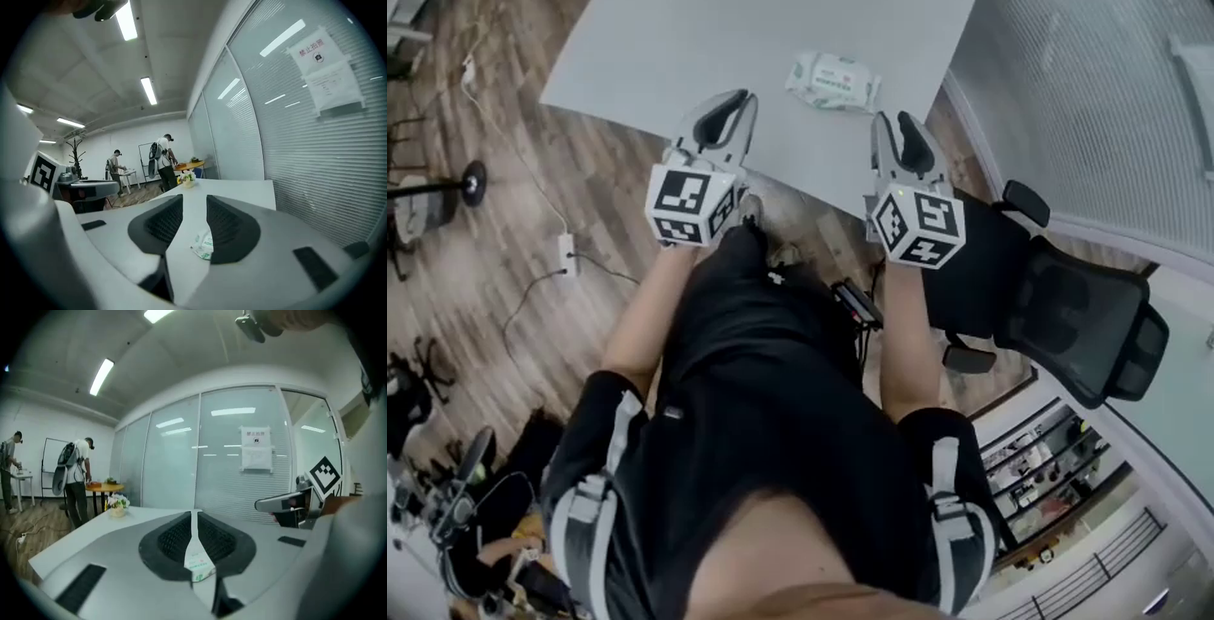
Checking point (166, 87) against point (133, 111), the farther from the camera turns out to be point (133, 111).
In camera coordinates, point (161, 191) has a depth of 2.97 metres.
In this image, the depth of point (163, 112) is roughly 3.84 metres.
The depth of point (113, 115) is 3.42 metres.
